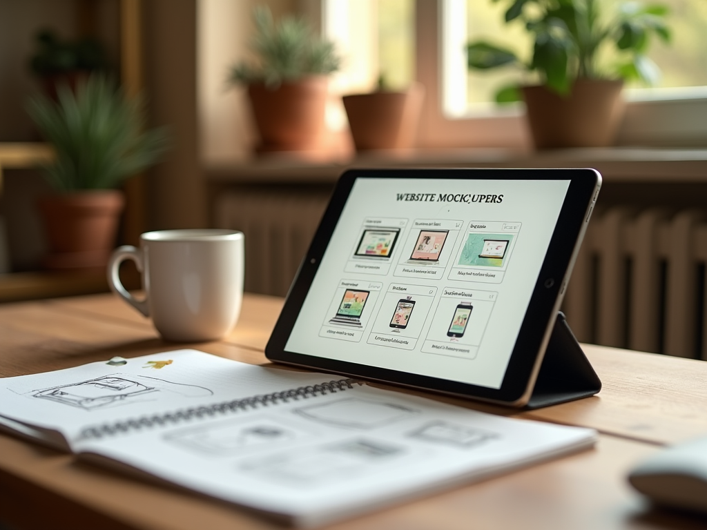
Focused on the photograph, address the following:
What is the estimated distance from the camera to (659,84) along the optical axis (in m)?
1.78

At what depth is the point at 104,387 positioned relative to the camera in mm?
728

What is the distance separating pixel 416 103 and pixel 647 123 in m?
0.53

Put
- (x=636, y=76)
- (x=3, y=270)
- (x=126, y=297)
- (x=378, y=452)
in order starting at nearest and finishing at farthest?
1. (x=378, y=452)
2. (x=126, y=297)
3. (x=636, y=76)
4. (x=3, y=270)

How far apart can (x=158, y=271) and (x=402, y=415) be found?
17.3 inches

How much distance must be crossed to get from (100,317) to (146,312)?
0.14 metres

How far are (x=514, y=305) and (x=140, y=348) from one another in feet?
1.42

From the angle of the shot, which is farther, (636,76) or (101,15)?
(101,15)

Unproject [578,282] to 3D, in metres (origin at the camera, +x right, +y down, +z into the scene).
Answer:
(0.42, 0.03, 1.64)

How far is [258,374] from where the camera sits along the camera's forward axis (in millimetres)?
785

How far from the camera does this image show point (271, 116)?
210 centimetres

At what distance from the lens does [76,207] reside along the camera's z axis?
6.70ft

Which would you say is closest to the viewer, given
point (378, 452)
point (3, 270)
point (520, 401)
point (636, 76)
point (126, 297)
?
point (378, 452)

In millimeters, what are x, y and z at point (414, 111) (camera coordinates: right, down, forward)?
(141, -355, 2037)

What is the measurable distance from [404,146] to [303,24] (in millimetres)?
488

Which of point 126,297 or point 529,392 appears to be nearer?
point 529,392

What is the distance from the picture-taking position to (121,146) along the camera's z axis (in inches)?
83.8

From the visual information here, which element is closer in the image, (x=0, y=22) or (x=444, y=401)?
(x=444, y=401)

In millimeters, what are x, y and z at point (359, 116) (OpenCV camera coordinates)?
(13, -337, 1996)

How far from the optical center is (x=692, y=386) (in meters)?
0.75

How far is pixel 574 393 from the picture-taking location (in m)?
0.72

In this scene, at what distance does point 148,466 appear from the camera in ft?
1.69

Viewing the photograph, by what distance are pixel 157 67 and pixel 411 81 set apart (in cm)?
69
